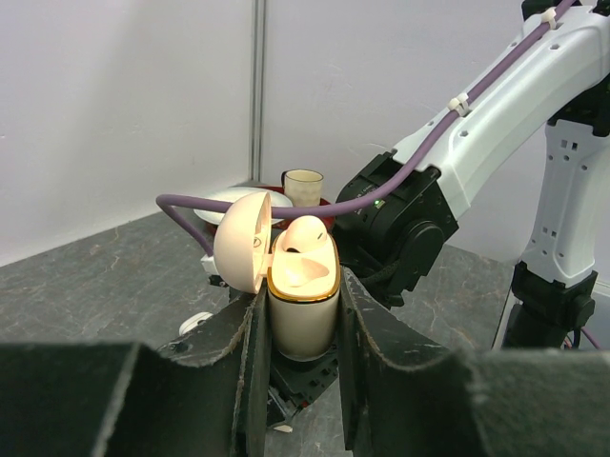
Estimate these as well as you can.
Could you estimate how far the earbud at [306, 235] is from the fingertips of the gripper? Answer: 27 millimeters
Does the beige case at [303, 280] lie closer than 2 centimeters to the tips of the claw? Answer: No
